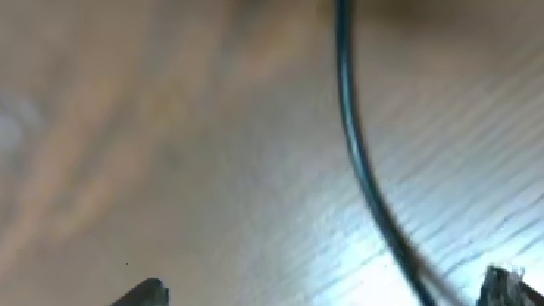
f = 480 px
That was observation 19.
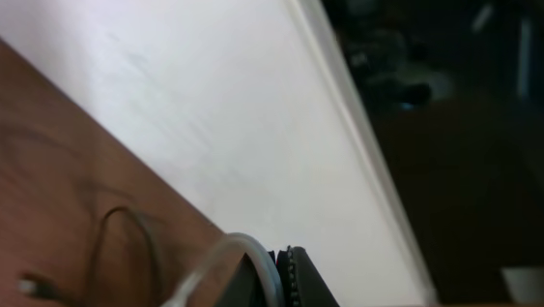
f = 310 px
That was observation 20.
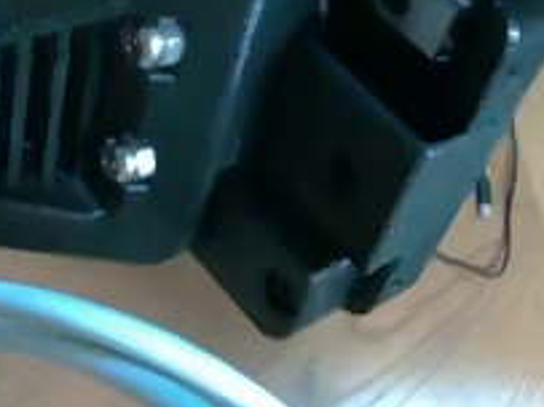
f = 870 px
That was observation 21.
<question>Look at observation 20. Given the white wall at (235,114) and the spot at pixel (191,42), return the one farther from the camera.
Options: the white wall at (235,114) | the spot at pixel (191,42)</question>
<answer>the white wall at (235,114)</answer>
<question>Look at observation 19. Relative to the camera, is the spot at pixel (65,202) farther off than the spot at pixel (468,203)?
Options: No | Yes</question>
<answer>Yes</answer>
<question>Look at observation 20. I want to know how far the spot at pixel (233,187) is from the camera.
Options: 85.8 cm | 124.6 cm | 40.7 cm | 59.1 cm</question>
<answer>59.1 cm</answer>
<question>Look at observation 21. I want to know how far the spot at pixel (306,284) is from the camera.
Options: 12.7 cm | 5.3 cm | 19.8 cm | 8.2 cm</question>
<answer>12.7 cm</answer>
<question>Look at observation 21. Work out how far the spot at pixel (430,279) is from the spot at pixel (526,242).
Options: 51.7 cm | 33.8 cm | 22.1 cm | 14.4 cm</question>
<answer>22.1 cm</answer>
